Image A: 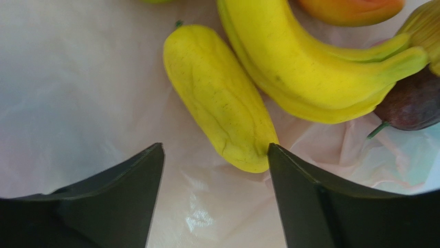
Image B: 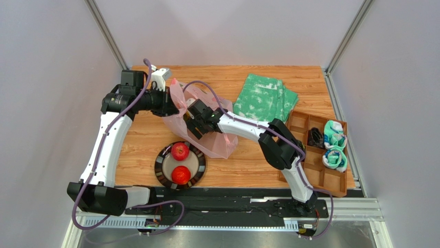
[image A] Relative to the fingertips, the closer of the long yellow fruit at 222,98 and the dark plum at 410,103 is the long yellow fruit.
